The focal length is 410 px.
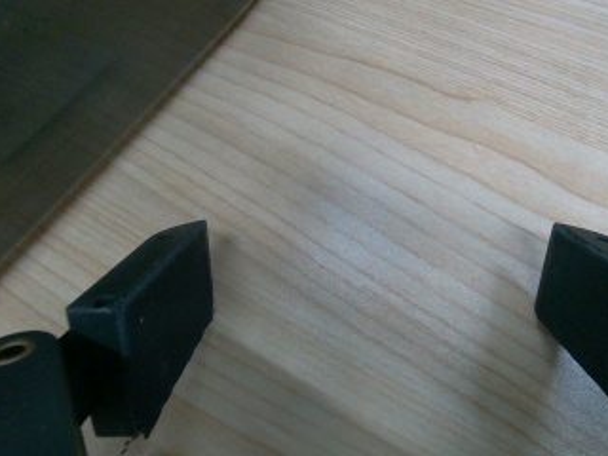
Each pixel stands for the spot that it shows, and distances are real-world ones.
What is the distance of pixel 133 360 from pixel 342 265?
0.056 meters

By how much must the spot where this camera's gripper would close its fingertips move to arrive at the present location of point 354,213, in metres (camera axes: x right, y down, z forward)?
(-0.003, -0.012, 0.001)

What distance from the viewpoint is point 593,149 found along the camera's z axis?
11.7 centimetres

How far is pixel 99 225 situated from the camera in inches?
4.59

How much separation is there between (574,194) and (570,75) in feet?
0.161

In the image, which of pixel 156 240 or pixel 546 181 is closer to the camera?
pixel 156 240

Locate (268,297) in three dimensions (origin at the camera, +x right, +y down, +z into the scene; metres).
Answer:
(-0.008, 0.017, 0.103)

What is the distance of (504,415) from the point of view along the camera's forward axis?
87 mm

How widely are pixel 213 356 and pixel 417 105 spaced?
0.095m

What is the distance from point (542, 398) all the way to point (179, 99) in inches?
5.20

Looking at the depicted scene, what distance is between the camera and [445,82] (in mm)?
134

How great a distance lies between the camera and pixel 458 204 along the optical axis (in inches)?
4.41

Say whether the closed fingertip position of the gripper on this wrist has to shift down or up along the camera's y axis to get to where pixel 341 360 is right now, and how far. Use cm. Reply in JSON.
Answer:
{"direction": "down", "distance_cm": 2.2}

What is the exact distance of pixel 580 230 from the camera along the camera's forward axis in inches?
3.11

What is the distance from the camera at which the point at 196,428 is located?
9.1 centimetres

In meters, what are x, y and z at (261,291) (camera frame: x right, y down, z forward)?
(-0.010, 0.016, 0.104)

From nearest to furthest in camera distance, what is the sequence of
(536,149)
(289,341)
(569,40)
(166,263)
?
(166,263), (289,341), (536,149), (569,40)

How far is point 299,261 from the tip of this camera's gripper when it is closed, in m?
0.018

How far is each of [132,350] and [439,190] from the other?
0.087m

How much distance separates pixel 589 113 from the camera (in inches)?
4.88

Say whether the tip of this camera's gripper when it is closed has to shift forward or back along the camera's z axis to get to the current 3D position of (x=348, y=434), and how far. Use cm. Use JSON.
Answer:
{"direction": "back", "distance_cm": 2.4}

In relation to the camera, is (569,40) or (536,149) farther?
(569,40)

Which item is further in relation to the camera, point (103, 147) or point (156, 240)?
point (103, 147)

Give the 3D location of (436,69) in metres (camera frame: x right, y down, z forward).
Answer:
(0.045, -0.054, 0.137)

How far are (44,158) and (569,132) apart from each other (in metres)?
0.159

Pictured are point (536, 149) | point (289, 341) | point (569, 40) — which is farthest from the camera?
point (569, 40)

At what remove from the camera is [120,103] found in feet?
0.447
